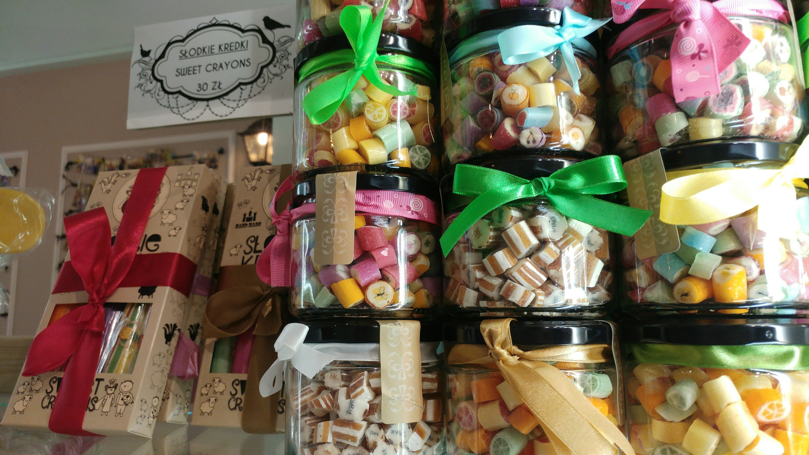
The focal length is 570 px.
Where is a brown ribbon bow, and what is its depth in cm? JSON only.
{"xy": [241, 318], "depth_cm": 37.9}
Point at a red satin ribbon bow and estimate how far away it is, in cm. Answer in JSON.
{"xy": [91, 316], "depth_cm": 38.3}
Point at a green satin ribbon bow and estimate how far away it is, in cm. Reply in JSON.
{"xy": [550, 187], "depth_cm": 28.0}
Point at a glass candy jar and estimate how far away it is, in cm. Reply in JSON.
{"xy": [527, 254], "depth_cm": 27.9}
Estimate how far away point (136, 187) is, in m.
0.43
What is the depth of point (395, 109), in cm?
31.6
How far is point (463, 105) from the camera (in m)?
0.31
